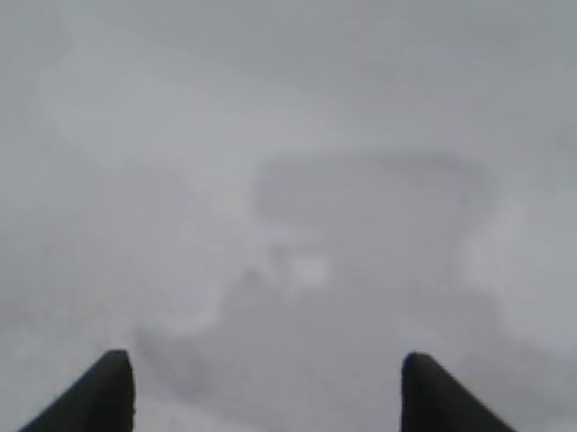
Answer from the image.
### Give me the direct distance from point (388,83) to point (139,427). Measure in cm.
15.6 centimeters

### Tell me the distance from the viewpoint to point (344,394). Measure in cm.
24.3 centimeters

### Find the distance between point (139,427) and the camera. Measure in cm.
25.0 centimeters

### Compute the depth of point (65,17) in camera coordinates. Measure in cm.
26.6 centimeters

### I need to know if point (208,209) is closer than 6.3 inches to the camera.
no

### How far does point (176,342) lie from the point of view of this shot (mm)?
251 millimeters

